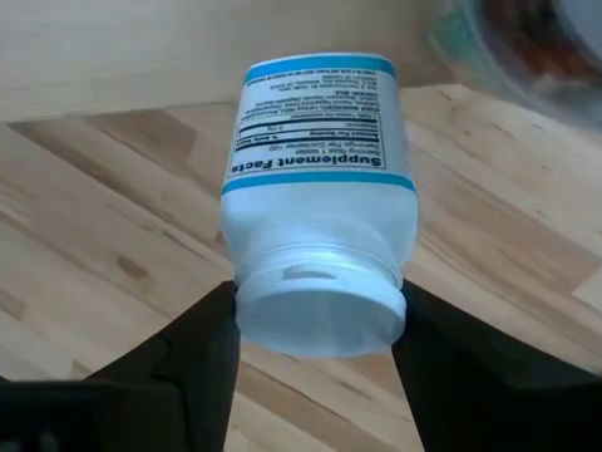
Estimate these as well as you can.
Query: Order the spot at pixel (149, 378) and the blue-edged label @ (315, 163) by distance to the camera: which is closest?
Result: The spot at pixel (149, 378).
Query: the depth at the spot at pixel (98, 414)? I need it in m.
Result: 0.036 meters.
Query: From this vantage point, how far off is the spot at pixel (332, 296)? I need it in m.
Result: 0.079 meters.
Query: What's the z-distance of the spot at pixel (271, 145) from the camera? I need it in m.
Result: 0.096 meters.
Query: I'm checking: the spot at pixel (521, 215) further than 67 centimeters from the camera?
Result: No.
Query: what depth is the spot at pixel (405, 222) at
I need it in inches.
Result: 3.6 inches.
